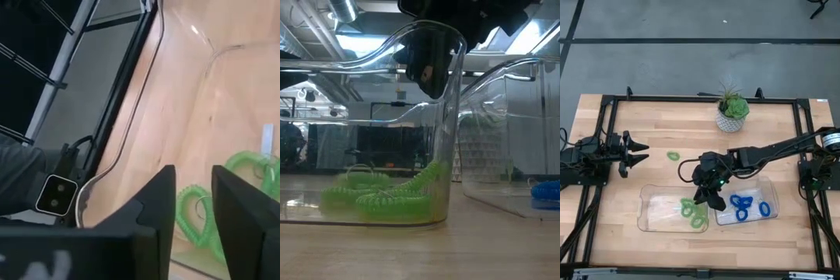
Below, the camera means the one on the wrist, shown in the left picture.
end effector to the light green spring keychains at x=276, y=175 axial (centimeters) = 9.9
the light green spring keychains at x=276, y=175 L/R = right
